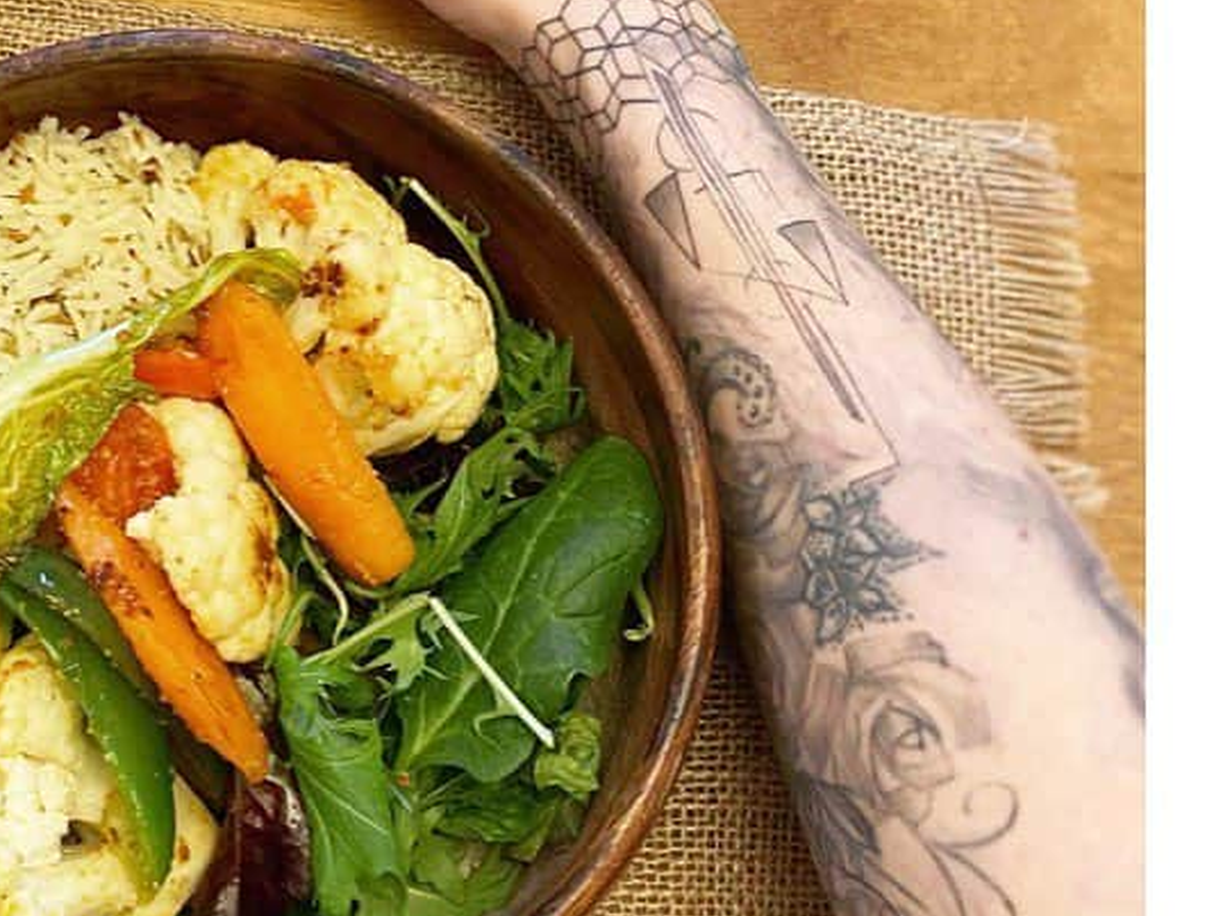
Q: depth of the wooden bowl
Answer in centimetres.
A: 53.9 cm
Q: Tell me how far into the scene the carrot slice at (160, 630) sits, measured from the camera. Answer in centimetres.
A: 49.5 cm
Q: Can you estimate how far the wooden bowl at (539, 289) is from the carrot slice at (160, 630) (centimetres)?
A: 10.7 cm
Q: What's the depth to the cauliflower floret at (30, 839) (centimetres)?
A: 48.1 cm
Q: distance the cauliflower floret at (30, 839) and point (1049, 605)
Answer in centimetres.
A: 20.6 cm
